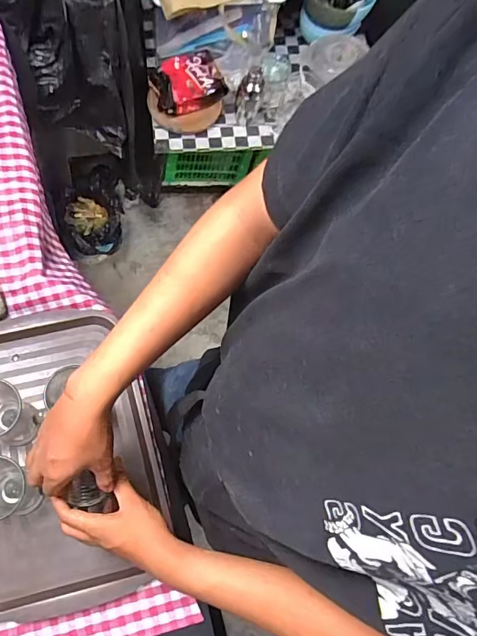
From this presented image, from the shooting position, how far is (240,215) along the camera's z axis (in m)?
0.392

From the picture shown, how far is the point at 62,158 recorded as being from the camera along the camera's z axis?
1283mm

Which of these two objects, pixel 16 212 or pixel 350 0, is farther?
pixel 350 0

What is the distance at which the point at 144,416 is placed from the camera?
66.0 centimetres

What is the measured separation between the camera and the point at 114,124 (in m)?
1.239

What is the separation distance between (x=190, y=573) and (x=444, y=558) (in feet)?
0.909

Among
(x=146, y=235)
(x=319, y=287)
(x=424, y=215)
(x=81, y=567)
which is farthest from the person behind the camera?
(x=146, y=235)

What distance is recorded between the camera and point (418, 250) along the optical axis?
229 mm

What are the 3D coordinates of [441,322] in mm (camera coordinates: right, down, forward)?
(84, 5, 219)

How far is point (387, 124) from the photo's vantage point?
0.870ft

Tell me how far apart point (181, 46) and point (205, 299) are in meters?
1.301

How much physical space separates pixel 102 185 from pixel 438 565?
1.465m

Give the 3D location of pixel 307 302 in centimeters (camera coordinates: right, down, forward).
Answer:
(3.8, -0.6, 29.7)

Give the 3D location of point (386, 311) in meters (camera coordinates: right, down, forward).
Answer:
(0.068, 0.000, 0.240)

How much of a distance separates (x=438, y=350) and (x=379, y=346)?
0.030m

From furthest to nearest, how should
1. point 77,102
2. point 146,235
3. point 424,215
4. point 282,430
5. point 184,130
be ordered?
point 146,235
point 184,130
point 77,102
point 282,430
point 424,215

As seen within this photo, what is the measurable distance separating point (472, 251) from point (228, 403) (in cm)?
22.6

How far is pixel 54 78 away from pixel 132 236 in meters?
0.662

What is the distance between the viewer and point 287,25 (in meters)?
1.648

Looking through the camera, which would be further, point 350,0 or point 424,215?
point 350,0

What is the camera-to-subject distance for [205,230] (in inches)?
16.10

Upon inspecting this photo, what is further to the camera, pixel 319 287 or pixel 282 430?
pixel 282 430

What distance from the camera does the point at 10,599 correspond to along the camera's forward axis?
1.659 feet
